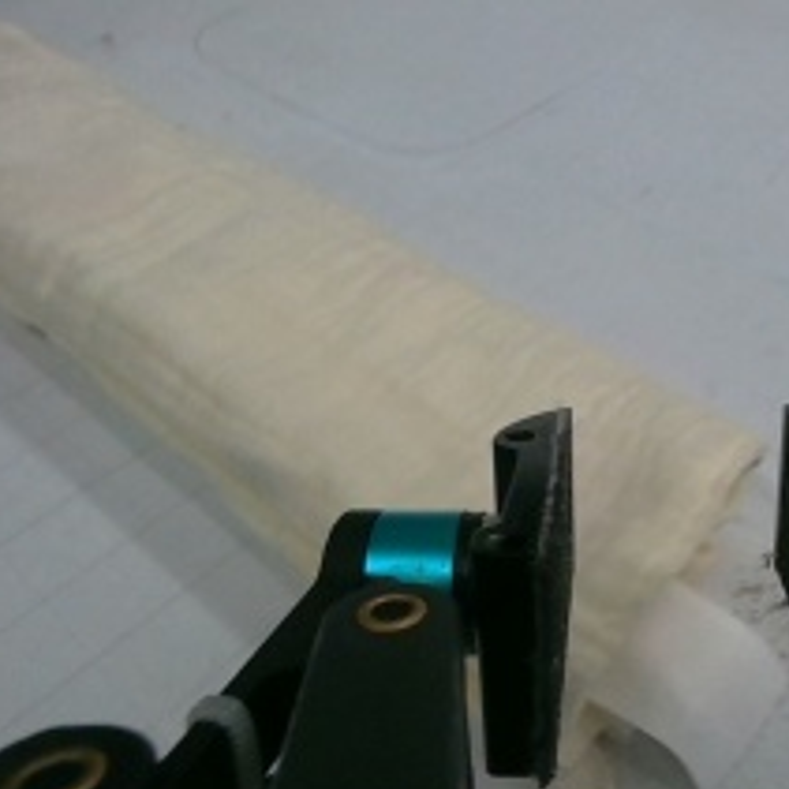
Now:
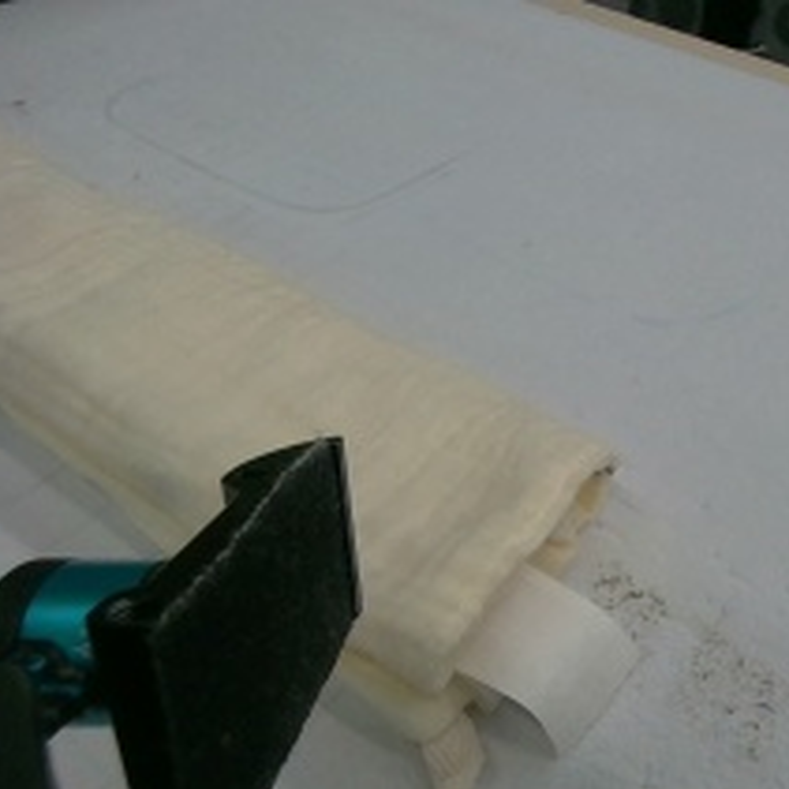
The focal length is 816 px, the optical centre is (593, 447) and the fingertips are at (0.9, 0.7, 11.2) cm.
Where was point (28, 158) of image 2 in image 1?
[116, 98]
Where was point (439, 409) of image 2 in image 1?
[562, 389]
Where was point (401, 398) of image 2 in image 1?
[519, 374]
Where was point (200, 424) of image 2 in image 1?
[298, 403]
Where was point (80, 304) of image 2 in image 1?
[171, 263]
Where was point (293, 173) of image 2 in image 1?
[389, 112]
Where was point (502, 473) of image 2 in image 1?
[639, 469]
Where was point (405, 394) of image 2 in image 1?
[523, 370]
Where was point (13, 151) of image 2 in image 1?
[101, 90]
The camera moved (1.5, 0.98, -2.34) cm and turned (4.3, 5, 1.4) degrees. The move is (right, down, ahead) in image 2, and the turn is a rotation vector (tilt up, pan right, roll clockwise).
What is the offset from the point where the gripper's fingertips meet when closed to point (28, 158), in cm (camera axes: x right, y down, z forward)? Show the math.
Match in image 1: (116, 98)
Lens distortion: small
With the camera's turn undone = (116, 98) rotated by (-4.3, -5, -1.4) degrees = (23, 164)
Disparity in y = 164 − 158 = 6 px, too small to triangulate
Depth by eye ≈ 25.3 cm
Right of the camera ≈ -17.8 cm
Down from the camera ≈ -9.1 cm
Offset = (right, down, depth) − fingertips = (-17.8, -9.1, 25.3) − (0.9, 0.7, 11.2) = (-18.7, -9.8, 14.1) cm
Is that point where the fingertips would close? no
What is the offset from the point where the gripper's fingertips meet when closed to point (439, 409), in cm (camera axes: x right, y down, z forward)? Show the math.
Match in image 1: (562, 389)
Lens distortion: small
With the camera's turn undone = (562, 389) rotated by (-4.3, -5, -1.4) degrees = (490, 452)
Disparity in x = 490 − 439 = 51 px
Pixels from centre = 490 − 593 = -103 px
Depth = (focal length × move right − pixels from centre × move ahead) ÷ disparity = (816 × 1.5 − (-103) × (-2.34)) ÷ 51 = (1224 − 241.02) ÷ 51 = 982.98 ÷ 51 = 19.3 cm
Right of the camera = (x − centre x) × depth ÷ focal length = (439 − 593) × 19.3 ÷ 816 = -3.6 cm
Down from the camera = (y − centre y) × depth ÷ focal length = (409 − 447) × 19.3 ÷ 816 = -0.9 cm
Offset = (right, down, depth) − fingertips = (-3.6, -0.9, 19.3) − (0.9, 0.7, 11.2) = (-4.5, -1.6, 8.1) cm
Is that point where the fingertips would close? no
